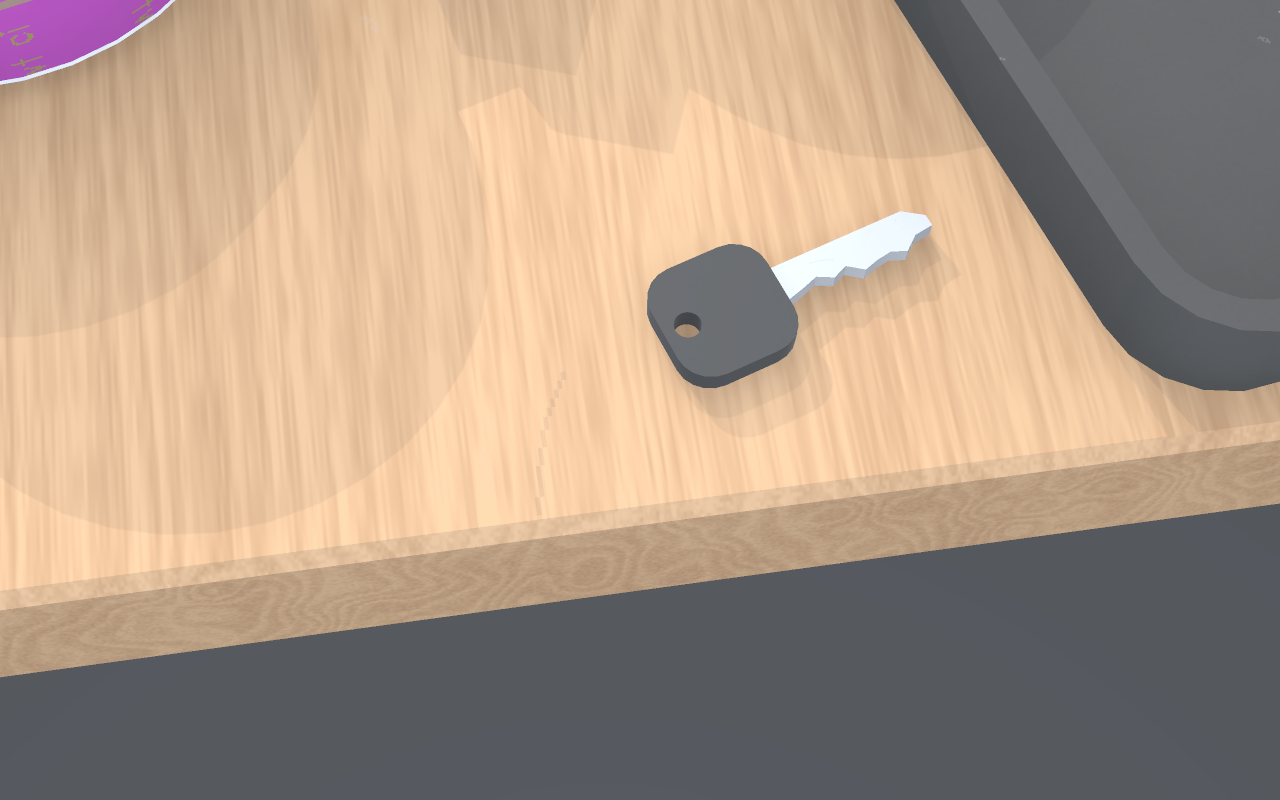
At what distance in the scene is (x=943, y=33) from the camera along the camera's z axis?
294 millimetres

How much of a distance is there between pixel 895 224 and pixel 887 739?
31.96 inches

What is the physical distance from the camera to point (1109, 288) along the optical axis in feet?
0.91

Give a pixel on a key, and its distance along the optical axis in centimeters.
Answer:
[759, 298], 27.9 centimeters

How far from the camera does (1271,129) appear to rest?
0.29 meters

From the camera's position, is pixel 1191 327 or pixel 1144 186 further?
pixel 1144 186

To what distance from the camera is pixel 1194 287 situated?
10.41 inches

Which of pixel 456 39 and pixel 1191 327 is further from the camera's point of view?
pixel 456 39

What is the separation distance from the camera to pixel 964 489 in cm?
27.6

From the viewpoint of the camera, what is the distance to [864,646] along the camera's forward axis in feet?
3.56

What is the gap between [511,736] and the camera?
1.06 meters

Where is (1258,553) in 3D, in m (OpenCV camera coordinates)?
(0.349, 0.087, 1.114)

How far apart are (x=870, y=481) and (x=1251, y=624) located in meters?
0.89

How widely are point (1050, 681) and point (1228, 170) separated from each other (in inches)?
32.40

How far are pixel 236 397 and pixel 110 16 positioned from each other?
0.06 meters

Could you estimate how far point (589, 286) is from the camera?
0.931 feet

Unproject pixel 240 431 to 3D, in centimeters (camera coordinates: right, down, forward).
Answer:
(-5.5, 0.4, 27.3)

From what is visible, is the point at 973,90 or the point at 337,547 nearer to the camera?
the point at 337,547
